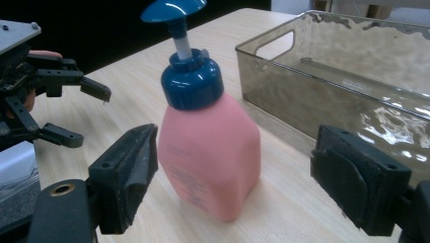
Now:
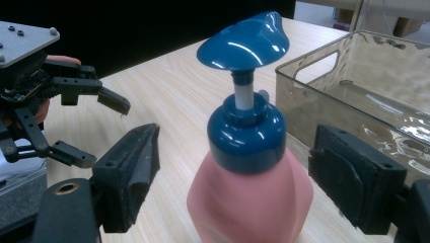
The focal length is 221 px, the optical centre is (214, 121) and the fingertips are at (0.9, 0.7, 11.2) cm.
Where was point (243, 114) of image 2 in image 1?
[185, 61]
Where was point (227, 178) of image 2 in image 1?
[181, 118]
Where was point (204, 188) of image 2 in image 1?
[166, 134]
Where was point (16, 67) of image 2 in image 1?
[3, 58]
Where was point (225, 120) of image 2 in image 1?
[173, 72]
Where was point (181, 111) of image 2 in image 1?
[158, 97]
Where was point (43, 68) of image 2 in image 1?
[26, 61]
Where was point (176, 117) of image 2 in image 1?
[155, 102]
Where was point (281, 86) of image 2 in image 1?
[243, 64]
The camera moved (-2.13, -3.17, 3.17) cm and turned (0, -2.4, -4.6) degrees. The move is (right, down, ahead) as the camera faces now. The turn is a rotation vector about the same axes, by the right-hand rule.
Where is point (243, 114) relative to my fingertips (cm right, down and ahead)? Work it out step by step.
Same point in image 1: (185, 61)
Lens distortion: small
Without the rotation = (185, 61) rotated by (0, 2.4, 4.6) degrees = (199, 59)
Disparity in y = 59 - 114 = -55 px
Pixels from centre = 59 - 121 = -62 px
Depth = (focal length · move down - pixels from centre · move ahead) / disparity = (221 · (-3.17) - (-62) · 3.17) / (-55) = (-700.57 - (-196.54)) / (-55) = -504.03 / (-55) = 9.2 cm
Right of the camera = (x - centre x) · depth / focal length = (243 - 214) · 9.2 / 221 = 1.2 cm
Down from the camera = (y - centre y) · depth / focal length = (114 - 121) · 9.2 / 221 = -0.3 cm
Offset = (right, down, depth) - fingertips = (1.2, -0.3, 9.2) - (0.9, 0.7, 11.2) = (0.3, -1.0, -2.0) cm
If I closed now, would that point be between the fingertips? maybe
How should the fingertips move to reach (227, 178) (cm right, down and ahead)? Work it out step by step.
Same point in image 1: (181, 118)
Lens distortion: small
Without the rotation = (181, 118) rotated by (0, 2.4, 4.6) degrees = (191, 116)
Disparity in y = 116 - 178 = -62 px
Pixels from centre = 116 - 121 = -5 px
Depth = (focal length · move down - pixels from centre · move ahead) / disparity = (221 · (-3.17) - (-5) · 3.17) / (-62) = (-700.57 - (-15.85)) / (-62) = -684.72 / (-62) = 11.0 cm
Right of the camera = (x - centre x) · depth / focal length = (227 - 214) · 11.0 / 221 = 0.6 cm
Down from the camera = (y - centre y) · depth / focal length = (178 - 121) · 11.0 / 221 = 2.8 cm
Offset = (right, down, depth) - fingertips = (0.6, 2.8, 11.0) - (0.9, 0.7, 11.2) = (-0.3, 2.1, -0.2) cm
If I closed now, would that point be between the fingertips? no
